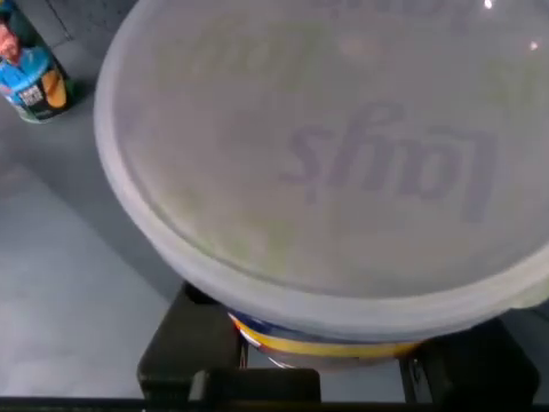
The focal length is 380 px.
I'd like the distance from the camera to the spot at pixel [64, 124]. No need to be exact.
16 inches
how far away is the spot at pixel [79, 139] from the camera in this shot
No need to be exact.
15 inches
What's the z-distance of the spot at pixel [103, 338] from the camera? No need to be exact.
11 inches
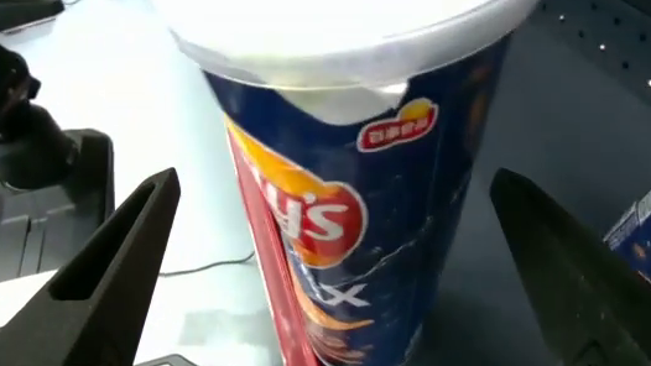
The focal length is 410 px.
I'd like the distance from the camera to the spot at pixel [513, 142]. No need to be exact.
12 inches
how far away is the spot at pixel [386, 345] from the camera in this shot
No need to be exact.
7 inches
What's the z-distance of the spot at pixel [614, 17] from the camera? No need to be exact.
12 inches
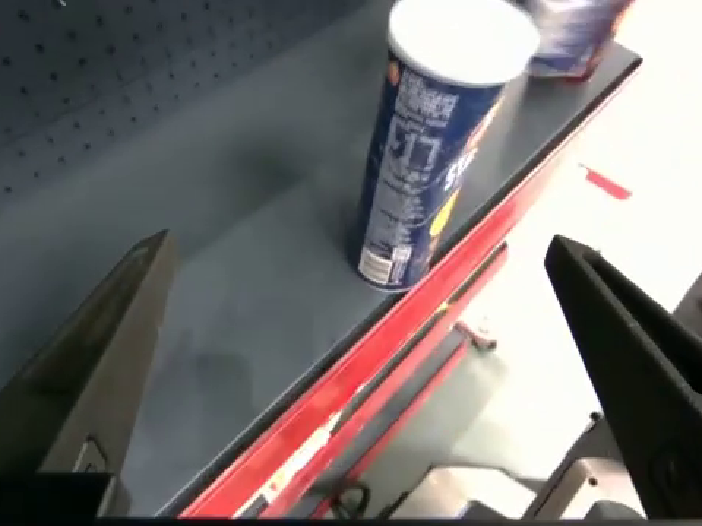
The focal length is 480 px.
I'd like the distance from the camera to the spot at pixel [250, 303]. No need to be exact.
15 inches
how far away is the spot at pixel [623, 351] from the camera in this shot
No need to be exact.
4 inches
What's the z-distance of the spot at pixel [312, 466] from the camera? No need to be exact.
28 inches
